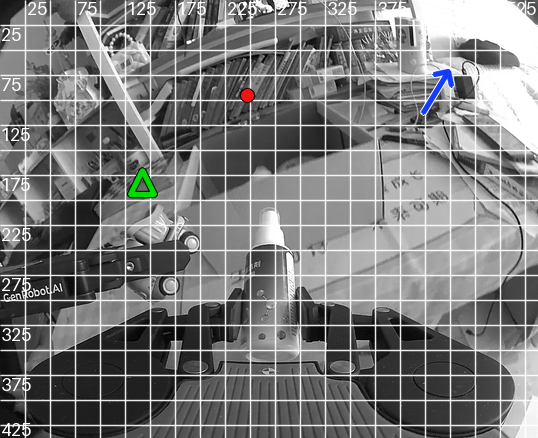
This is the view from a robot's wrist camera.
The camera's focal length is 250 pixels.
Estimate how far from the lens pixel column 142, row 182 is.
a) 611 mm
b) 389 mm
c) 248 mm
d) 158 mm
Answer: a)
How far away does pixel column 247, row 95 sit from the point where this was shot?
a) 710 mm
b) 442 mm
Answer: a)
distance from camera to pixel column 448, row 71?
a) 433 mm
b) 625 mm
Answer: a)
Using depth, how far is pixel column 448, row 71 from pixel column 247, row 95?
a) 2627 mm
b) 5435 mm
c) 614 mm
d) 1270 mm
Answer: c)
